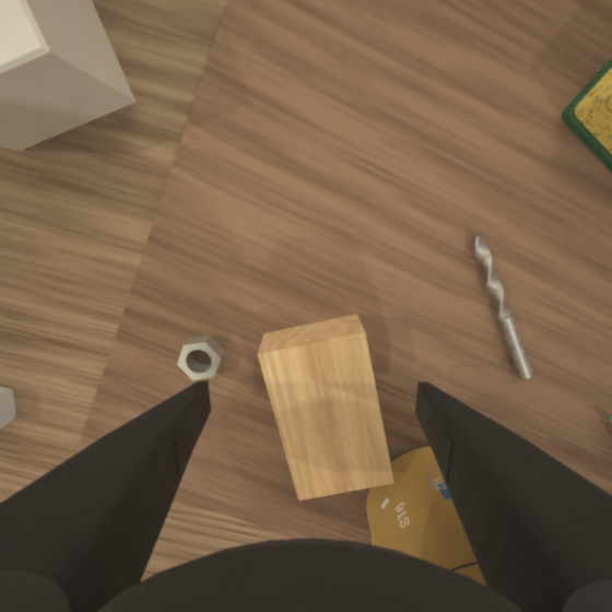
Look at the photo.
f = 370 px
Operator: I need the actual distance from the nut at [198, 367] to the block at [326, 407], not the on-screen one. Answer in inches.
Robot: 2.3 inches
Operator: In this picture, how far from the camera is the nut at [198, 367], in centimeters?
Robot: 15.8 centimeters
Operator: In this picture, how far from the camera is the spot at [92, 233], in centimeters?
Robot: 14.9 centimeters
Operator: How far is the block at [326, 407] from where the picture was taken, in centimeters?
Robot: 14.3 centimeters
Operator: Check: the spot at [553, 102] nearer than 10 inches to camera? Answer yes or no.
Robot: yes
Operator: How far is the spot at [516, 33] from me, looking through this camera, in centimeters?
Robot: 12.8 centimeters
